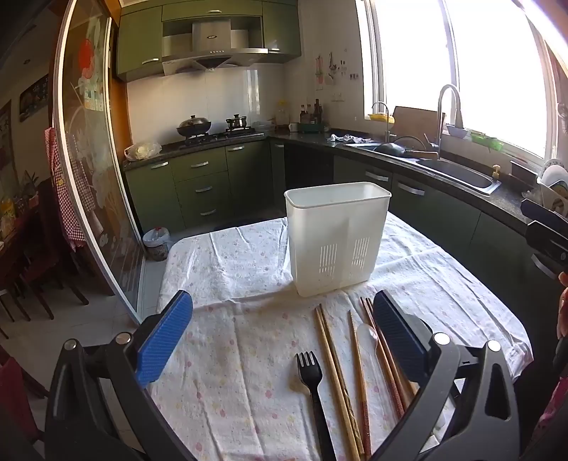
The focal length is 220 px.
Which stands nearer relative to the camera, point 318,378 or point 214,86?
point 318,378

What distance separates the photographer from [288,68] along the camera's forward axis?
194.0 centimetres

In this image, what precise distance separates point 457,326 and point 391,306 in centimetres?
29.8

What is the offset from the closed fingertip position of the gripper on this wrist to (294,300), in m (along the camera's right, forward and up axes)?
(0.020, 0.196, -0.071)

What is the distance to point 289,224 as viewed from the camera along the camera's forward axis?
0.944ft

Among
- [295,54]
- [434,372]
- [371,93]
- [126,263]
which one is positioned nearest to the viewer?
[434,372]

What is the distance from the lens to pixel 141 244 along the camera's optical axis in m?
1.575

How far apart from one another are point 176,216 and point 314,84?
179.2 cm

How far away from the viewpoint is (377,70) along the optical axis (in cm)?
124.1

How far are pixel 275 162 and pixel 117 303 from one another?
170.1 cm

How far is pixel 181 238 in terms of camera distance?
1848 mm

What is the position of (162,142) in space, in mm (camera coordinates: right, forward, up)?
(-1212, 1831, 913)

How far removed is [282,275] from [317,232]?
0.461 ft

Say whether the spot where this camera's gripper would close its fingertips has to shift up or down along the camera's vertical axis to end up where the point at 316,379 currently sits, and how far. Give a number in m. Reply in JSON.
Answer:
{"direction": "down", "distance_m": 0.133}

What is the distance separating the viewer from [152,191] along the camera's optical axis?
155.2cm

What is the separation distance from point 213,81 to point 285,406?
8.119 feet

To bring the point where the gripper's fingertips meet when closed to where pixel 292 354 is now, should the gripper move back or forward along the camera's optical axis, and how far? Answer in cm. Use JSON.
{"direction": "forward", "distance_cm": 11.9}

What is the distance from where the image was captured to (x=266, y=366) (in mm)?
234

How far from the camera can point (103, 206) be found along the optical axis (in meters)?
0.967

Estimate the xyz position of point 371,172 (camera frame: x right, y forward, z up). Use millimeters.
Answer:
(399, 893, 267)

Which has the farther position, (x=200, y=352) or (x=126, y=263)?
(x=126, y=263)

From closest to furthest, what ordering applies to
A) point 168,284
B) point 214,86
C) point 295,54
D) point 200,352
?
point 200,352 < point 168,284 < point 295,54 < point 214,86

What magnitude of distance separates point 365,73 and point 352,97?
248 mm

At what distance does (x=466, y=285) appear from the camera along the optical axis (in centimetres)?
30.1

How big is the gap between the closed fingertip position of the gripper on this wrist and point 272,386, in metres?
0.167

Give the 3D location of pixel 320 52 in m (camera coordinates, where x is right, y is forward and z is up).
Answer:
(0.353, 1.509, 1.683)

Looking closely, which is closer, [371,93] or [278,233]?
[278,233]
